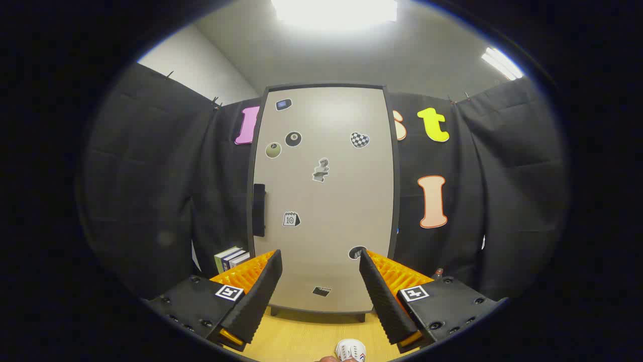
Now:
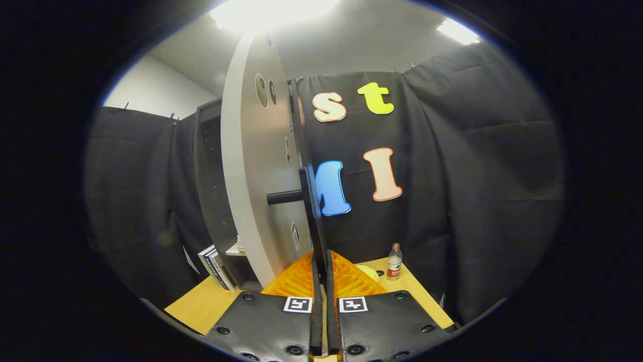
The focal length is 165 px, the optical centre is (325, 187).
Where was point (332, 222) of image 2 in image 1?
hidden
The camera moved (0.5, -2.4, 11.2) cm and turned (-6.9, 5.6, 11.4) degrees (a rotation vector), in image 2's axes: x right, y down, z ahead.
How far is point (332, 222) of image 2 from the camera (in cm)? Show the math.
Same point in image 1: hidden, so can't triangulate
Depth by eye ≈ 77.9 cm
